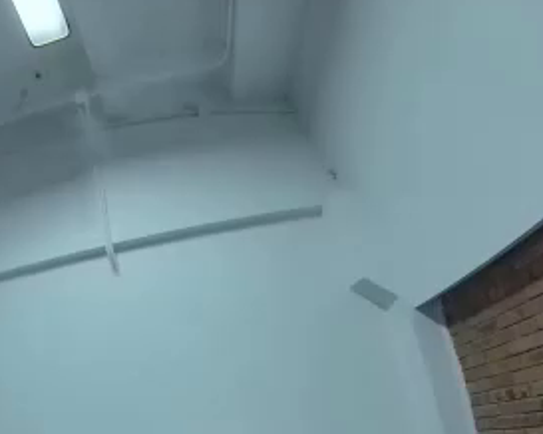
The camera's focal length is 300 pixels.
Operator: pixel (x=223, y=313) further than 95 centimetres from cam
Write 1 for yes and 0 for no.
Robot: 1
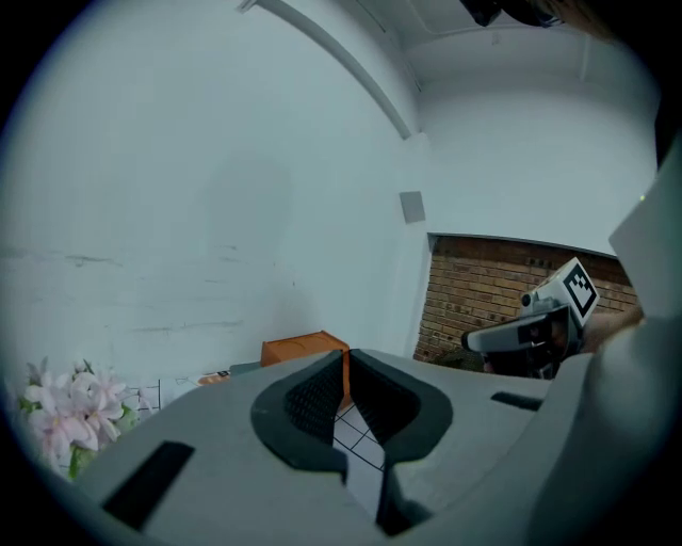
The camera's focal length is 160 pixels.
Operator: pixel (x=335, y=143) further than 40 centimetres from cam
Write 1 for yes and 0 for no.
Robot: 1
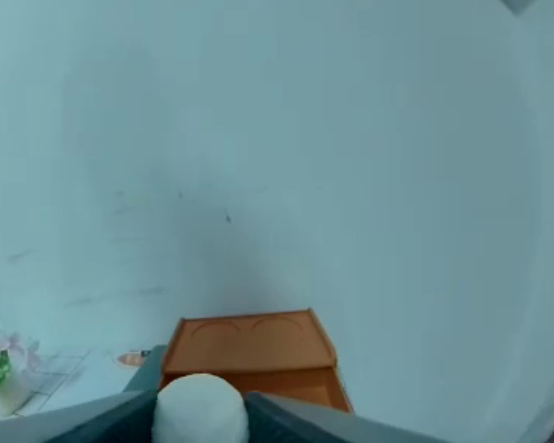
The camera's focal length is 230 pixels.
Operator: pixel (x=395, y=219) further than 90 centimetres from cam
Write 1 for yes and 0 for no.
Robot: 0
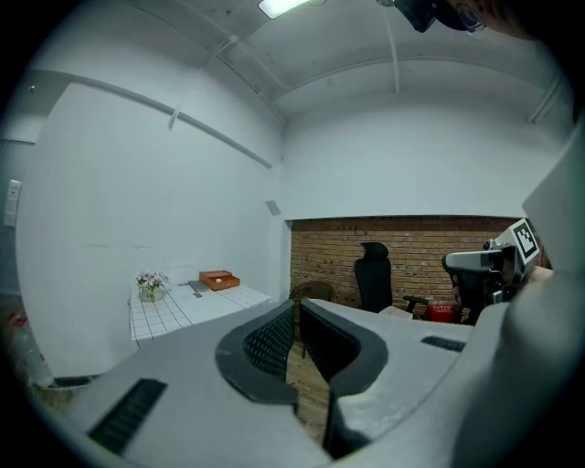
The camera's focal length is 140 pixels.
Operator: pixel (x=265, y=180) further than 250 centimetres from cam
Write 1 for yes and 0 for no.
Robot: 0
